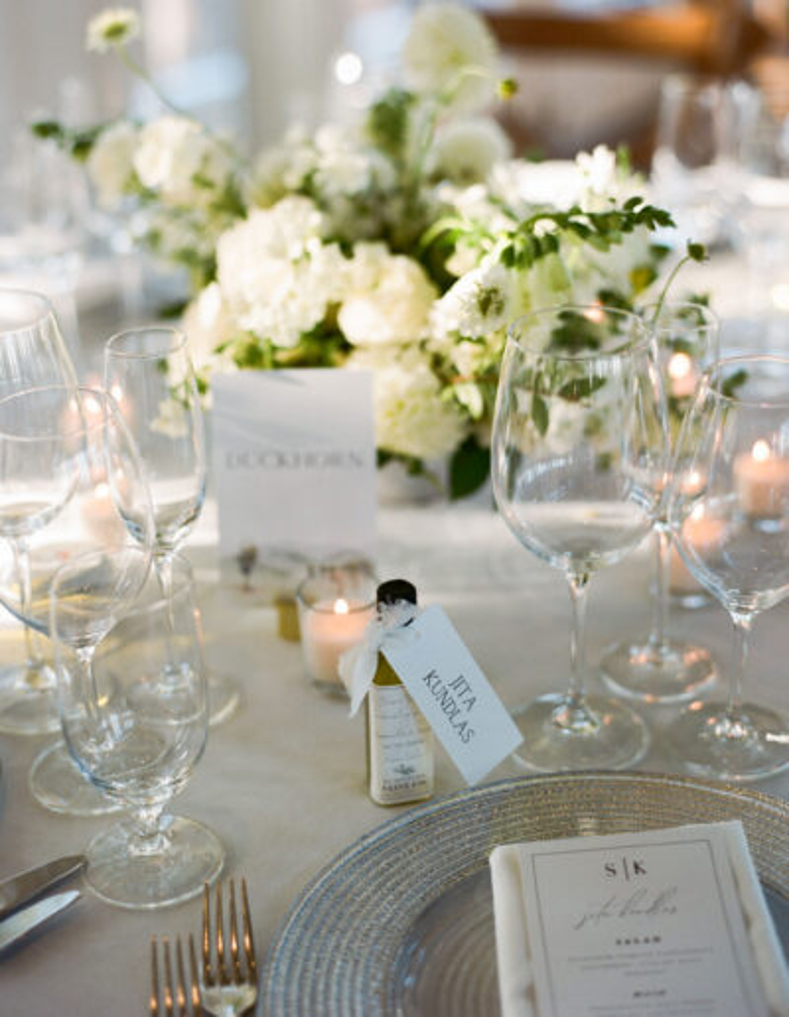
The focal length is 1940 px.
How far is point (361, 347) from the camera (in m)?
1.151
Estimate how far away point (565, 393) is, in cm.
89.6
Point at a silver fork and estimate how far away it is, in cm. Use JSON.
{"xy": [231, 970], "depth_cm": 81.3}
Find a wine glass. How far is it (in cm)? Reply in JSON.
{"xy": [578, 493], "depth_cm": 92.8}
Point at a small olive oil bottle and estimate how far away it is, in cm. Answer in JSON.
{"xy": [397, 728], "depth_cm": 91.2}
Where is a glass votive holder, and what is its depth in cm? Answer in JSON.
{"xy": [332, 621], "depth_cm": 100.6}
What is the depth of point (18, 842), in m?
0.909
